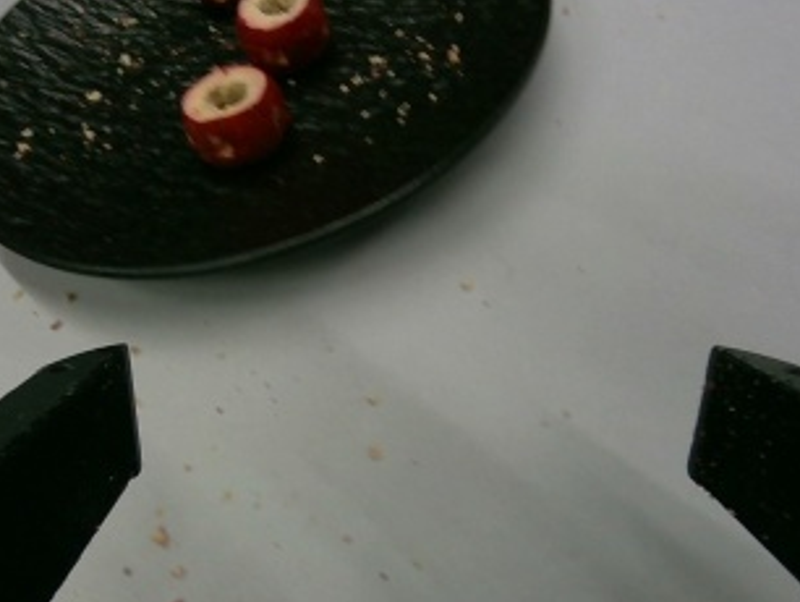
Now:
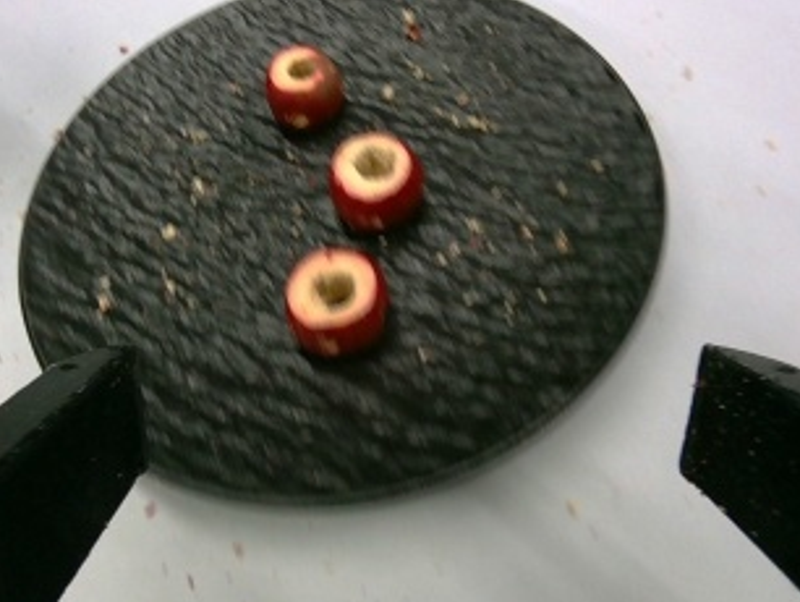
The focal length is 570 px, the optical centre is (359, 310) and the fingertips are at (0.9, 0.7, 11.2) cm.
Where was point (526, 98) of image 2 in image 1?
out of view
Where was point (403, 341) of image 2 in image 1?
[302, 153]
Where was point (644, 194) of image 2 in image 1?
[531, 2]
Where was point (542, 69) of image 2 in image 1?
out of view
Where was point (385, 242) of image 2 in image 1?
[294, 83]
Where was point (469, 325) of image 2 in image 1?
[365, 133]
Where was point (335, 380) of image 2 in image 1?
[233, 189]
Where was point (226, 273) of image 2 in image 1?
[143, 123]
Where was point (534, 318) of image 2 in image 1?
[425, 117]
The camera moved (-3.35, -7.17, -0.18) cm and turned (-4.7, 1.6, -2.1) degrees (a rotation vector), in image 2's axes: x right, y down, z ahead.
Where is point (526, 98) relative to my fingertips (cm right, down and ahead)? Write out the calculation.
In image 1: out of view, so can't triangulate
Depth ≈ 20.0 cm
Right of the camera = (x − centre x) × depth ÷ focal length = (526 − 359) × 20.0 ÷ 570 = 5.9 cm
Down from the camera = (y − centre y) × depth ÷ focal length = (98 − 310) × 20.0 ÷ 570 = -7.4 cm
From the fingertips = (right, down, depth) − fingertips = (5.9, -7.4, 20.0) − (0.9, 0.7, 11.2) = (5.0, -8.1, 8.8) cm
If I closed now, would that point be between the fingertips? no
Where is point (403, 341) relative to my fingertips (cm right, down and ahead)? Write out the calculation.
In image 1: (302, 153)
Lens distortion: small
With the camera's turn undone = (302, 153) rotated by (4.7, -1.6, 2.1) degrees = (291, 98)
Disparity in y = 98 − 341 = -243 px
Pixels from centre = 98 − 310 = -212 px
Depth = (focal length × move down − pixels from centre × move ahead) ÷ disparity = (570 × (-7.17) − (-212) × (-0.18)) ÷ (-243) = (-4086.9 − 38.16) ÷ (-243) = -4125.06 ÷ (-243) = 17.0 cm
Right of the camera = (x − centre x) × depth ÷ focal length = (403 − 359) × 17.0 ÷ 570 = 1.3 cm
Down from the camera = (y − centre y) × depth ÷ focal length = (341 − 310) × 17.0 ÷ 570 = 0.9 cm
From the fingertips = (right, down, depth) − fingertips = (1.3, 0.9, 17.0) − (0.9, 0.7, 11.2) = (0.4, 0.2, 5.8) cm
If I closed now, would that point be between the fingertips? no
